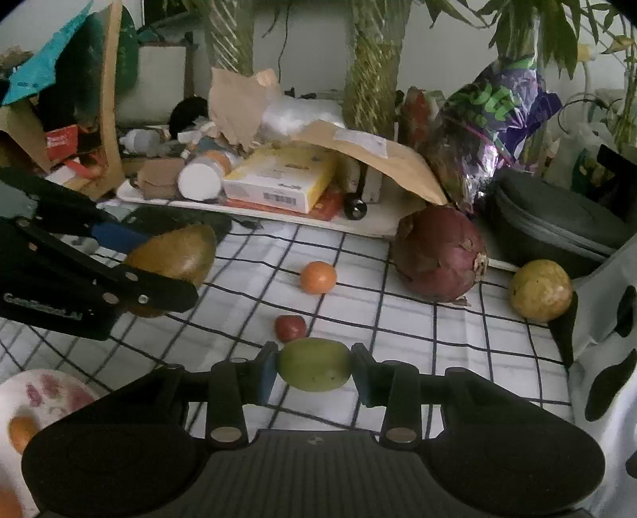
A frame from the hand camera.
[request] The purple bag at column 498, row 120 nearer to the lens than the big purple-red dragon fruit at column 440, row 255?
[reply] No
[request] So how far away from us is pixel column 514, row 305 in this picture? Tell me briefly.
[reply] Roughly 0.219 meters.
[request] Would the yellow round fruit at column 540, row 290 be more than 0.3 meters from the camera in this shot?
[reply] No
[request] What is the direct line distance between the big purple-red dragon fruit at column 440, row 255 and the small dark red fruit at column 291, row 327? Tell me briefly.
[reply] Close to 0.117 meters.
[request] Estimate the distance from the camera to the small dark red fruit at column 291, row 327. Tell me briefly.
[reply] 0.203 meters or so.
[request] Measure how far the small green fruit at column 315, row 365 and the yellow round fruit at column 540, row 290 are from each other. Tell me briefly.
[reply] Estimated: 0.200 meters.
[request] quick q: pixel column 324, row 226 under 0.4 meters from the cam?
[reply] Yes
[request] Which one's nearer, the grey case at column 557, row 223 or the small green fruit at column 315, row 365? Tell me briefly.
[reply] Looks like the small green fruit.
